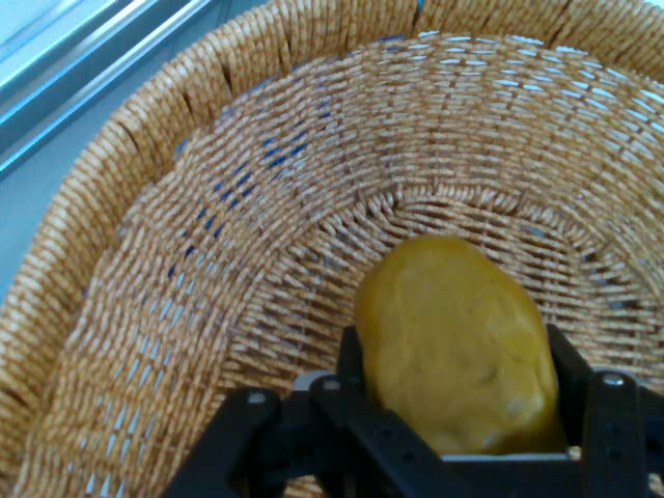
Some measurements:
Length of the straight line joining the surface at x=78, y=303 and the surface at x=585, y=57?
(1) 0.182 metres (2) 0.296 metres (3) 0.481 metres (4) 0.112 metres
(1) 0.182 metres
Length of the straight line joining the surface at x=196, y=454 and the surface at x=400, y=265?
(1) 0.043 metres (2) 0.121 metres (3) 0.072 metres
(3) 0.072 metres
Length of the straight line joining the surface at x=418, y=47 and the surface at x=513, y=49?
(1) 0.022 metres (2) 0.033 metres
(2) 0.033 metres
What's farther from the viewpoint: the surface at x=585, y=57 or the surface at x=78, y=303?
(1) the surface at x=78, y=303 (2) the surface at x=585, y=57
(2) the surface at x=585, y=57
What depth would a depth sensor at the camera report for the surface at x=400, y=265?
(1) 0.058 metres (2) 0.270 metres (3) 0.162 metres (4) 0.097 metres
(3) 0.162 metres
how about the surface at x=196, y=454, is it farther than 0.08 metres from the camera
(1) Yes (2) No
(1) Yes
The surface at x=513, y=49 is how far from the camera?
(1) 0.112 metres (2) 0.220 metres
(2) 0.220 metres
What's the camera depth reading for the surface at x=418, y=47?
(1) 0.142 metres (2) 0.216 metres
(2) 0.216 metres
